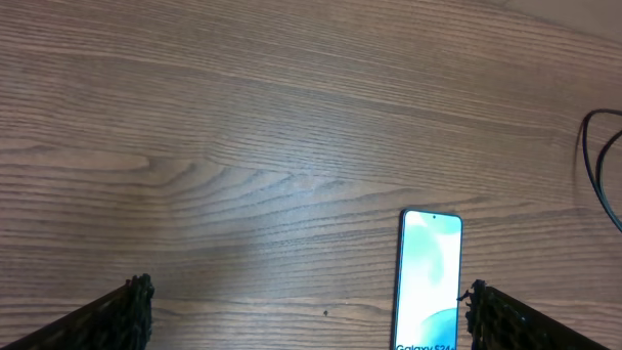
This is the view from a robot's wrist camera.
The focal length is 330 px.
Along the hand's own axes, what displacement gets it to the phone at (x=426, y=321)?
right: 11.8 centimetres / down: 21.2 centimetres / forward: 17.8 centimetres
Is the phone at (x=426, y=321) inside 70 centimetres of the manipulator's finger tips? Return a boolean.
true
